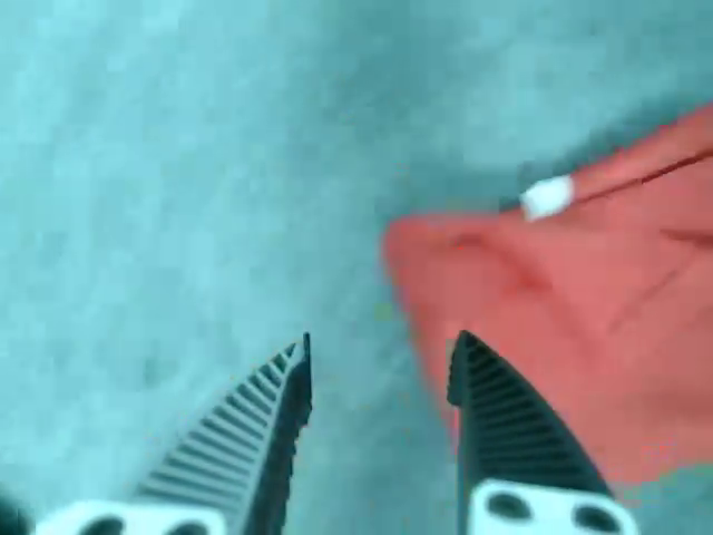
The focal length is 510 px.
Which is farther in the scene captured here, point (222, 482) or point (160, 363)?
point (160, 363)

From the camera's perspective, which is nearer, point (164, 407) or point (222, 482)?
point (222, 482)

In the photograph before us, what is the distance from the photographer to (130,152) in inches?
8.43

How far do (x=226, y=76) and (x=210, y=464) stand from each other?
0.518ft

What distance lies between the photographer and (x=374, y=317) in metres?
0.22

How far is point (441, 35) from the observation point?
0.19 meters

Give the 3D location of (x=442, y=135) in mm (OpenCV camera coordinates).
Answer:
(38, -52, 203)

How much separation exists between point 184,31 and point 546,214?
0.516 feet

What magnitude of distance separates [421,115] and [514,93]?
36 mm

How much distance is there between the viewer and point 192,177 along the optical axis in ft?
0.69

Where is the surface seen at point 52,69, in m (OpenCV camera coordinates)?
(-0.118, -0.078, 0.204)

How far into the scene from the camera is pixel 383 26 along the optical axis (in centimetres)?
19.3

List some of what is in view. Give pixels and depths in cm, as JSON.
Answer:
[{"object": "red shirt", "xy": [579, 313], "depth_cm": 21.4}]

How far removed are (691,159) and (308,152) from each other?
14.8 cm

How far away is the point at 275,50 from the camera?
0.643ft

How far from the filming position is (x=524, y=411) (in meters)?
0.10

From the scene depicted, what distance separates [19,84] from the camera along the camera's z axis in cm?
20.4
